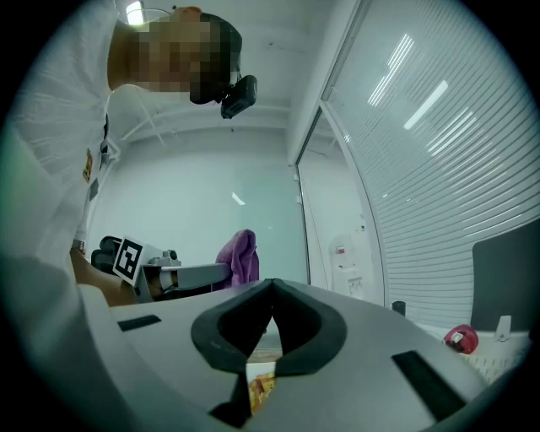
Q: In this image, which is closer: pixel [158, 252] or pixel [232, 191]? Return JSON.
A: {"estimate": "pixel [158, 252]"}
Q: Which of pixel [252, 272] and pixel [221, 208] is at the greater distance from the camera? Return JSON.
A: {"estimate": "pixel [221, 208]"}
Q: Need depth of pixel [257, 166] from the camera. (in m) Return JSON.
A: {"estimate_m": 1.76}
